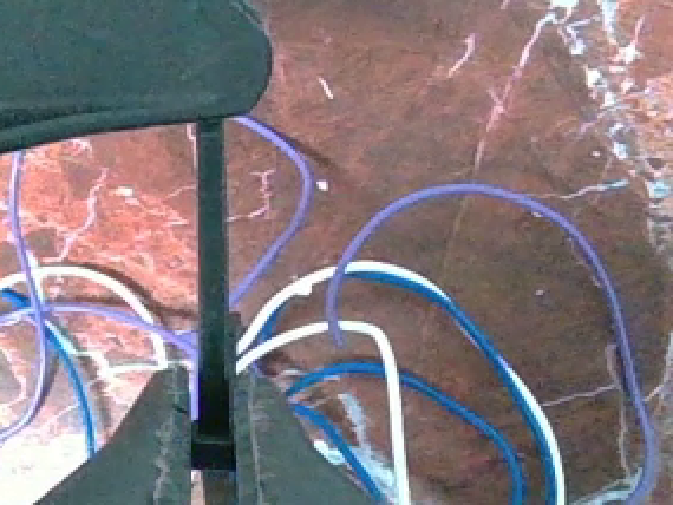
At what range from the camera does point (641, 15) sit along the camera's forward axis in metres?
0.214

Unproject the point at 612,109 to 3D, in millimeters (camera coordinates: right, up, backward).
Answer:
(60, 31, -213)

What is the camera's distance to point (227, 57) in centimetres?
13.7

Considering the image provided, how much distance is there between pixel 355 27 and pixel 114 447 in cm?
14.5

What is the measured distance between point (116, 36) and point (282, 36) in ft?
0.335

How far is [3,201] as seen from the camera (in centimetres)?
23.2

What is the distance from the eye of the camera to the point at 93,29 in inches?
4.95

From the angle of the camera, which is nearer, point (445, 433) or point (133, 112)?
point (133, 112)

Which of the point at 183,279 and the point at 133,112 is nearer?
the point at 133,112

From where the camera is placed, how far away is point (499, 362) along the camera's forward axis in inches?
8.25

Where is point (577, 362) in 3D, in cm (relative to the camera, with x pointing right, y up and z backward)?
(5.1, -2.4, -20.7)

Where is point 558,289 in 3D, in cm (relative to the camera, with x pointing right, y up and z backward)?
(4.8, -0.8, -21.0)

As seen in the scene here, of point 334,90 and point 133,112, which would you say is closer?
point 133,112

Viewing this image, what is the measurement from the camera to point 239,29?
5.32 inches

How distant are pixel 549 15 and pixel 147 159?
0.327 ft

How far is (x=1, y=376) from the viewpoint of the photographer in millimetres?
226

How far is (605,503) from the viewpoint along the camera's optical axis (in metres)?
0.203

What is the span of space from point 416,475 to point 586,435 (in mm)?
37

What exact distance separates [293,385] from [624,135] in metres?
0.092

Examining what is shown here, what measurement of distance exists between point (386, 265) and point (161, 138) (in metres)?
0.064

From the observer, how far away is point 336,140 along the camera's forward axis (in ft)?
0.725
